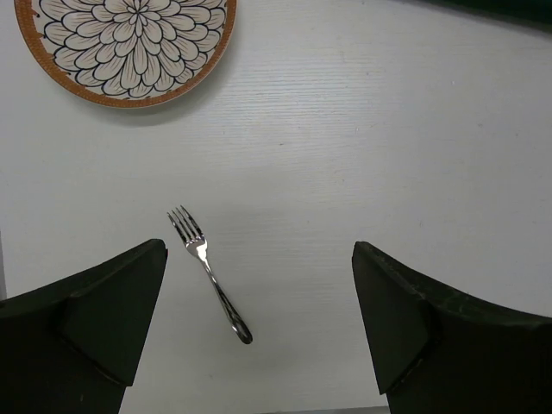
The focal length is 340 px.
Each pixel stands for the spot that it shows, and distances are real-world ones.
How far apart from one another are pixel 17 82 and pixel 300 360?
42.0 centimetres

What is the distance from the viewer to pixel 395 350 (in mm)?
97

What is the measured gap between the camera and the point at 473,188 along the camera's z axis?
36.1cm

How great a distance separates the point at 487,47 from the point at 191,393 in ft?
1.609

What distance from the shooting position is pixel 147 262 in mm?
128

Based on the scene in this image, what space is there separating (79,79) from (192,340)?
0.961 ft

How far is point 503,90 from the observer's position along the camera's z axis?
1.164 ft

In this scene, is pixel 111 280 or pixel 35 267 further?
pixel 35 267

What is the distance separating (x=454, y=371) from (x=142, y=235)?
34.1cm

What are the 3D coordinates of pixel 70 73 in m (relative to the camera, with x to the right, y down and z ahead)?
(-0.197, -0.135, 0.331)

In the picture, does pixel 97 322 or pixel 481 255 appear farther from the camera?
pixel 481 255

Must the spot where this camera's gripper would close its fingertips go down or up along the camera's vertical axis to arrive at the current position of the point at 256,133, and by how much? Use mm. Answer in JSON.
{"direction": "up", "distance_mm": 97}

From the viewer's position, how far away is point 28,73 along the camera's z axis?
34.8 cm

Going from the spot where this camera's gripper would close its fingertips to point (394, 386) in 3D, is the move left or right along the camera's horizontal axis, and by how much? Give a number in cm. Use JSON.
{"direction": "right", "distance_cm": 4.2}

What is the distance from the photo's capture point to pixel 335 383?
0.373 m

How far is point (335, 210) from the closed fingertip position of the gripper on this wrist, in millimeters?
225

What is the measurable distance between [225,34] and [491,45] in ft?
0.908

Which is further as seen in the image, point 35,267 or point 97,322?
point 35,267

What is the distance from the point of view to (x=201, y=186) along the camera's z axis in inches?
14.08

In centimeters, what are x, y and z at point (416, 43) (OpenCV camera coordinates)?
(15.3, -17.4, 35.0)

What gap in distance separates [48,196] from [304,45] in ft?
1.024

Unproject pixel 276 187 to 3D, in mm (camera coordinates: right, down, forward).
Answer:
(7, -24, 359)

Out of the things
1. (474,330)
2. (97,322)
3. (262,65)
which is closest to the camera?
(474,330)

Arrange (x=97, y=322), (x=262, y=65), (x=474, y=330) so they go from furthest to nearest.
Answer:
(x=262, y=65) → (x=97, y=322) → (x=474, y=330)

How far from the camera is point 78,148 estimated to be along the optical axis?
353 mm

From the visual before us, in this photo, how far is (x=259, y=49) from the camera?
0.349 m

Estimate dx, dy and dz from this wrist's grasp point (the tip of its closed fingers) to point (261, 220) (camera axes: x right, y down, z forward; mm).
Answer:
(-3, -6, 211)
